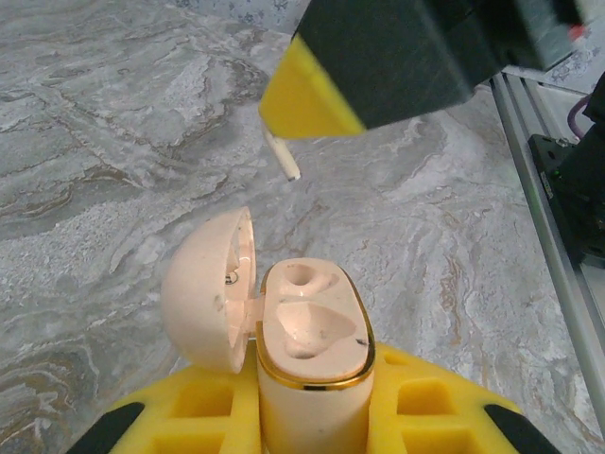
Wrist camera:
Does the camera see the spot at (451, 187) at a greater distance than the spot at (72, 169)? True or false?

true

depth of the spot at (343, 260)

26.6 cm

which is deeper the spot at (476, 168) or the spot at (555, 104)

the spot at (555, 104)

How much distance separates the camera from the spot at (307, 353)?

6.4 cm

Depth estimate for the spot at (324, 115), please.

9.4 cm

